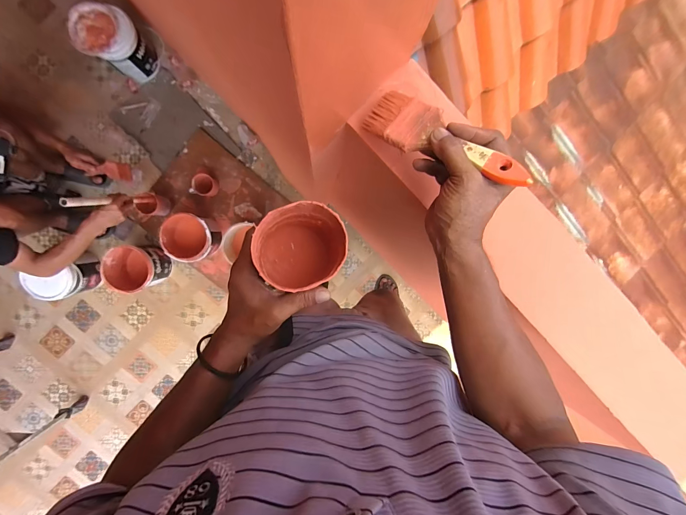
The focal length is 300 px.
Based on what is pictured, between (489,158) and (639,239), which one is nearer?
(489,158)

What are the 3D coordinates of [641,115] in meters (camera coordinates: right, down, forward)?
(1.655, -0.784, 1.660)

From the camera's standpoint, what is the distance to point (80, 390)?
53.37 inches

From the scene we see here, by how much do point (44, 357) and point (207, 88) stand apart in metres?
1.37

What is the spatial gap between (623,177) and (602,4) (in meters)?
1.08

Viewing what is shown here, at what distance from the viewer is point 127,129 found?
1257 millimetres

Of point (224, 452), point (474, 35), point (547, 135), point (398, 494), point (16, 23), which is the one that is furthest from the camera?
point (547, 135)

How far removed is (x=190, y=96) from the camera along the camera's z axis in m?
1.27

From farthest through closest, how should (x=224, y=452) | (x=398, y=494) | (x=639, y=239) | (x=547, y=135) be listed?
(x=639, y=239) → (x=547, y=135) → (x=224, y=452) → (x=398, y=494)

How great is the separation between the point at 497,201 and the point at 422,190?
106mm

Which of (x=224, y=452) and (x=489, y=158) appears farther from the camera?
(x=489, y=158)

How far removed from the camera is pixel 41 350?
4.260ft

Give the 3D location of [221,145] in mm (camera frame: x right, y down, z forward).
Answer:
(-532, -490, 1313)

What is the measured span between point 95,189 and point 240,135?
2.155 feet

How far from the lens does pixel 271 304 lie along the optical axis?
33.6cm

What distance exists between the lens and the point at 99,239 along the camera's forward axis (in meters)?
1.27

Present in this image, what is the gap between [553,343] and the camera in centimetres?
60.4

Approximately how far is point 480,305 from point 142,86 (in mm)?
1542

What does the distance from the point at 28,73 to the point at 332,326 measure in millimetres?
1719

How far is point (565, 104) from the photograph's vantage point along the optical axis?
5.162 ft

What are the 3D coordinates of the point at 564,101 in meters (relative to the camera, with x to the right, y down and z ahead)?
(1.162, -0.816, 1.569)

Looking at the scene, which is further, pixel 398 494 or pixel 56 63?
pixel 56 63

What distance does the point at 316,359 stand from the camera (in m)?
0.35
